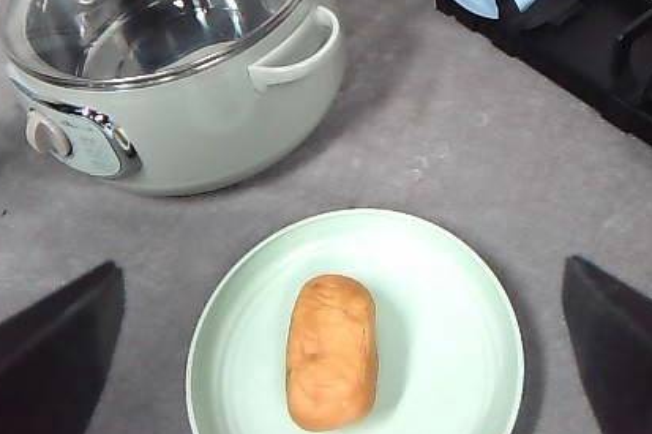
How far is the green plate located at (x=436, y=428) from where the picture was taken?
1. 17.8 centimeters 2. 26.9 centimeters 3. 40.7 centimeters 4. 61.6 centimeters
3.
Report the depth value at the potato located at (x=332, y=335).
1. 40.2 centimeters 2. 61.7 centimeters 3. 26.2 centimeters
1.
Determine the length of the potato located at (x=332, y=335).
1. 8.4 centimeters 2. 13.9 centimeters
1.
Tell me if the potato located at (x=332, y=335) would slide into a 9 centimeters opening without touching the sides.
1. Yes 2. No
1.
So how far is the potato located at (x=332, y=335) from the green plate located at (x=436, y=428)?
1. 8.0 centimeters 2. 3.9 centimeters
1.
